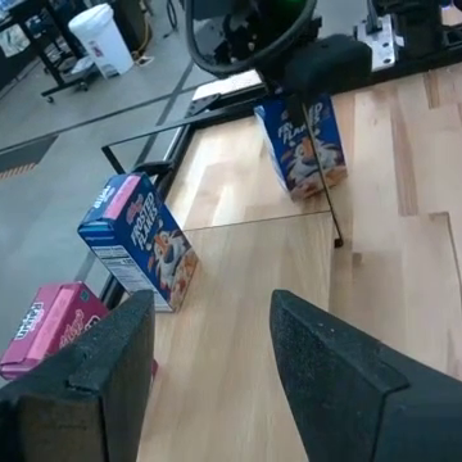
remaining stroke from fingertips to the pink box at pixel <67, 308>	15.6 centimeters
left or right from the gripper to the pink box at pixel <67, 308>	Left
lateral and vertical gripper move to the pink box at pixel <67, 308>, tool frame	Left: 8.6 centimeters, down: 9.1 centimeters
